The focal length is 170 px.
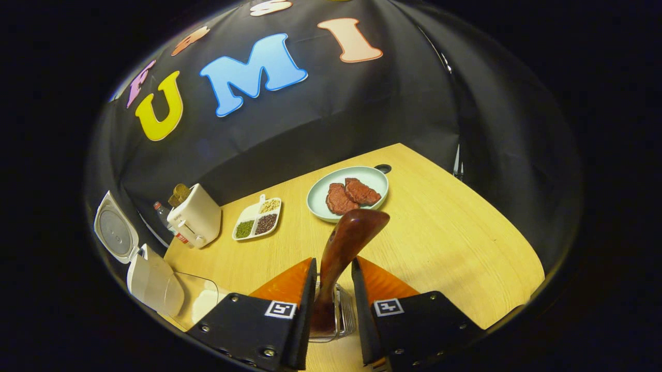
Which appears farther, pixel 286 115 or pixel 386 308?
pixel 286 115

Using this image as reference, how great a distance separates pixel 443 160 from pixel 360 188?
1.688 ft

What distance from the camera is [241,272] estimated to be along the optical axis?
29.4 centimetres

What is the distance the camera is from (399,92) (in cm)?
47.2

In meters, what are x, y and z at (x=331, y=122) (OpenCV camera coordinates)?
(-0.002, -0.260, 0.527)

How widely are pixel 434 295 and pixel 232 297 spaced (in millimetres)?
116

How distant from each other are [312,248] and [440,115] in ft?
2.337

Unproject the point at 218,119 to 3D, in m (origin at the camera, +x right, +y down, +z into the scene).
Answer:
(-0.410, -0.288, 0.444)

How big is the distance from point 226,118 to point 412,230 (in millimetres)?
669

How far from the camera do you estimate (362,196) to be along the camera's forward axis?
0.369m

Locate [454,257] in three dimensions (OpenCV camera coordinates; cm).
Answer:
(19.6, 12.3, 18.7)

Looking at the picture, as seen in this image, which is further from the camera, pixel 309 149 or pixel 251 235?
pixel 309 149

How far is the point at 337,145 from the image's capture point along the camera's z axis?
57.6 cm

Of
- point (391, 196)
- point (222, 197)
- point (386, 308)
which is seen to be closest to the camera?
point (386, 308)

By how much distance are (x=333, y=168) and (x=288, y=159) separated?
0.552 feet

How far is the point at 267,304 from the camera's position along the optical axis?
63 millimetres

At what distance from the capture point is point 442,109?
0.493 m

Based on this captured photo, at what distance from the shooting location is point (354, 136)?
562 millimetres

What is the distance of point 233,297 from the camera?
2.41 inches

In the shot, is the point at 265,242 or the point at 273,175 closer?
the point at 265,242

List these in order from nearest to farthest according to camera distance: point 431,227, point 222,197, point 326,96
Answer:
point 431,227 < point 326,96 < point 222,197

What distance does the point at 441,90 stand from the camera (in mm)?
443

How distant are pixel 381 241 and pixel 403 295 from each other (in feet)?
0.686
